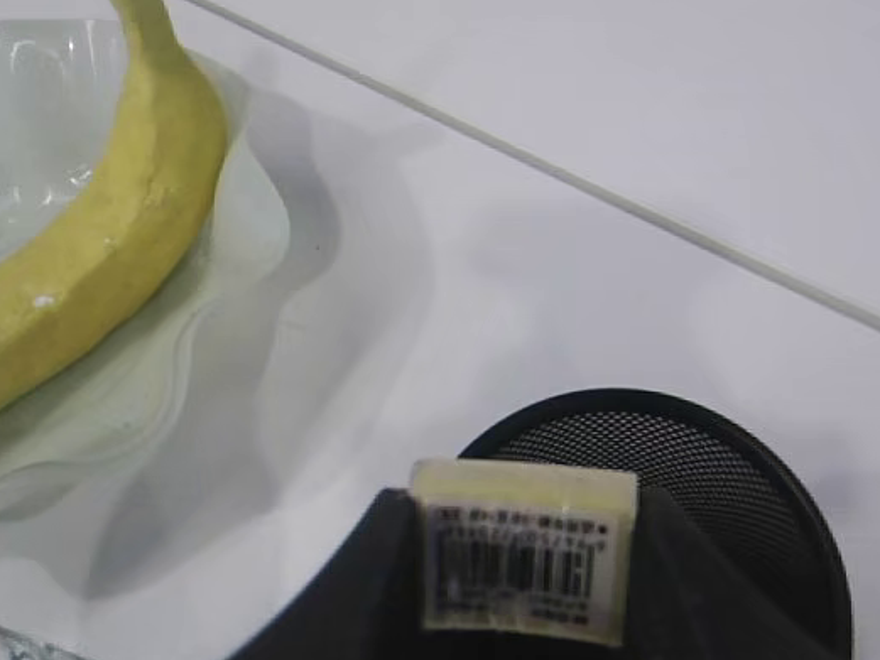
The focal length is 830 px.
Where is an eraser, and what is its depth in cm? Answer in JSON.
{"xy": [526, 549], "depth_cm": 11.1}
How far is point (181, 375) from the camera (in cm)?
24.9
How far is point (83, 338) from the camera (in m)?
0.300
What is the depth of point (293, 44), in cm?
39.9
